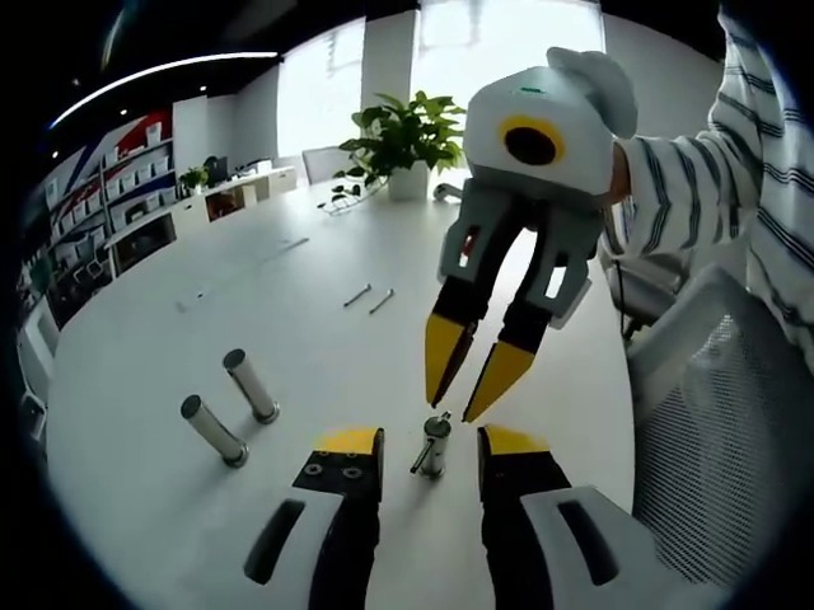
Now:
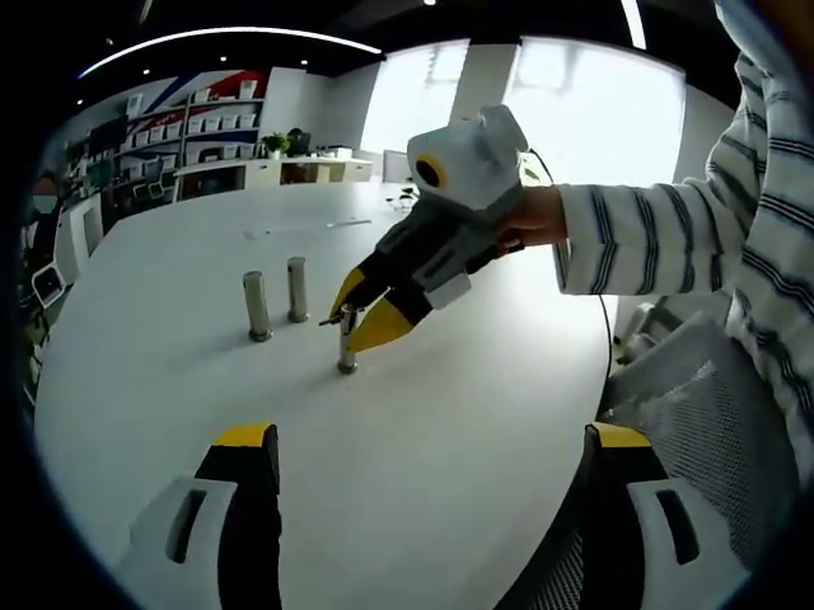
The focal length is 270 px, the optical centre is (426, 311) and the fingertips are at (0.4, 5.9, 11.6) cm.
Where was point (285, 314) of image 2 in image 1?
[250, 416]
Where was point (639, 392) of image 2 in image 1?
[665, 363]
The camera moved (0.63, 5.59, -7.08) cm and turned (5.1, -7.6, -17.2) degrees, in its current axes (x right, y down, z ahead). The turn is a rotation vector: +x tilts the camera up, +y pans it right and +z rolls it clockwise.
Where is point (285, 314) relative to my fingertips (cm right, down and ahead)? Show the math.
In image 1: (250, 416)
Lens distortion: too large to triangulate
Estimated depth ≈ 26.6 cm
Right of the camera ≈ -15.3 cm
Down from the camera ≈ 0.4 cm
From the fingertips = (right, down, depth) - fingertips = (-15.3, 0.4, 26.6) - (0.4, 5.9, 11.6) = (-15.7, -5.5, 15.0) cm
Between the fingers? no
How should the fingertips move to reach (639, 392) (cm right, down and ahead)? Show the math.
In image 1: (665, 363)
Lens distortion: too large to triangulate
Estimated depth ≈ 22.9 cm
Right of the camera ≈ 24.5 cm
Down from the camera ≈ 9.3 cm
From the fingertips = (right, down, depth) - fingertips = (24.5, 9.3, 22.9) - (0.4, 5.9, 11.6) = (24.1, 3.4, 11.3) cm
Between the fingers? no
